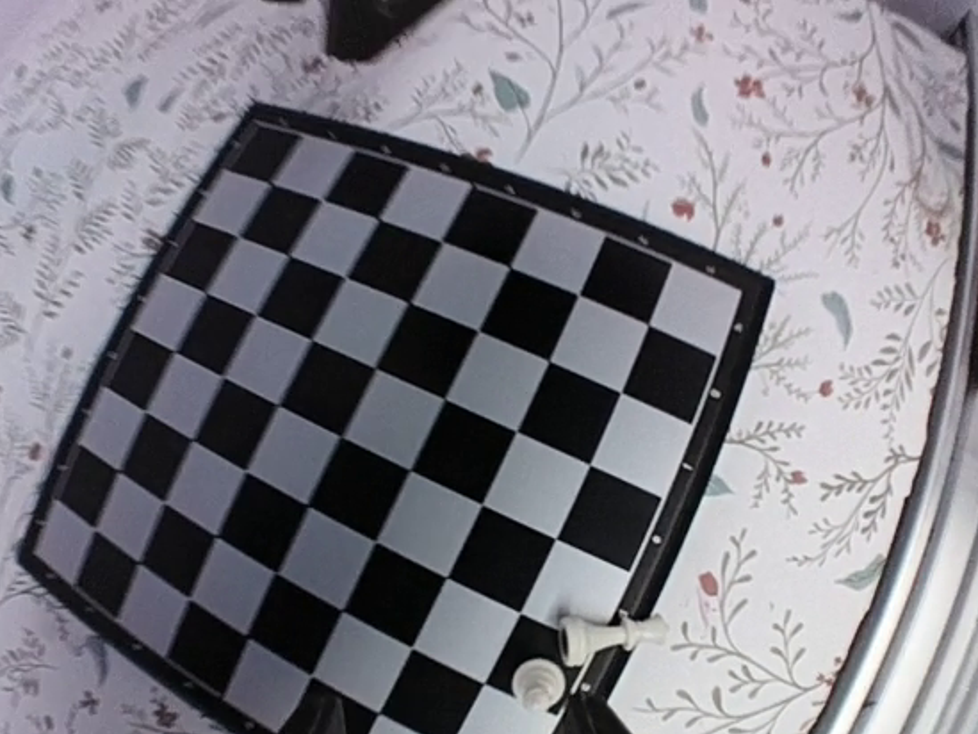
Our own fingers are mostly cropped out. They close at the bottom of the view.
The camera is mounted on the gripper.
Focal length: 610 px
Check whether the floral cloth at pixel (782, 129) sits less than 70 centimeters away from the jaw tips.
Yep
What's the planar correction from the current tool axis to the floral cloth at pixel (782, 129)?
17.6 centimeters to the right, then 11.0 centimeters up
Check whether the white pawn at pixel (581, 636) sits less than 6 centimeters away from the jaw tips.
Nope
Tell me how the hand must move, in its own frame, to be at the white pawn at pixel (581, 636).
4.7 centimeters to the right, then 7.5 centimeters down, then 9.0 centimeters forward
